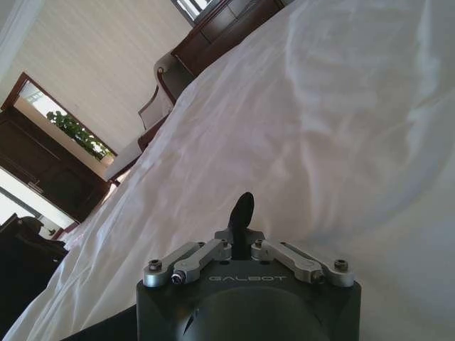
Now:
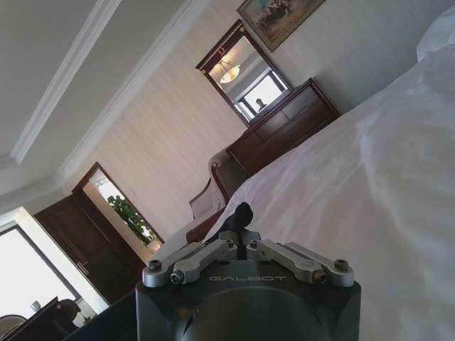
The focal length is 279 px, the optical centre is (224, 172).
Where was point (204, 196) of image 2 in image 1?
[153, 105]
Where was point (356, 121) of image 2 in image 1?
[291, 11]
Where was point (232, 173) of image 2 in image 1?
[179, 77]
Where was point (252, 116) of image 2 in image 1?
[197, 13]
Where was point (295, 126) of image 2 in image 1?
[242, 24]
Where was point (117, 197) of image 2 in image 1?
[58, 112]
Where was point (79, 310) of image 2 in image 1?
[42, 225]
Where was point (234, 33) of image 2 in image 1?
out of view
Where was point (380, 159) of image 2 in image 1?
[298, 42]
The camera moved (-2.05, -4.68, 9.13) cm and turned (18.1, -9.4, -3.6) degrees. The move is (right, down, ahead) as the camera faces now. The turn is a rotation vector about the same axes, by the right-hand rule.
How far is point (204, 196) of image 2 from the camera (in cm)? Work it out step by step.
Same point in image 1: (153, 105)
Lens distortion: small
Corrected for the turn = (153, 105) rotated by (-18.1, 9.4, 3.6) degrees = (203, 192)
Disparity in y = 192 - 196 = -4 px, too small to triangulate
Depth by eye ~ 382.9 cm
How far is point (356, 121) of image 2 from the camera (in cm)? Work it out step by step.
Same point in image 1: (291, 11)
Lens distortion: small
Corrected for the turn = (291, 11) rotated by (-18.1, 9.4, 3.6) degrees = (338, 114)
Disparity in x = 338 - 356 = -18 px
Pixels from centre = 338 - 224 = 114 px
Depth = (focal length * move right - pixels from centre * move ahead) / disparity = (279 * (-2.05) - 114 * 9.13) / (-18) = (-571.95 - 1040.82) / (-18) = -1612.77 / (-18) = 89.6 cm
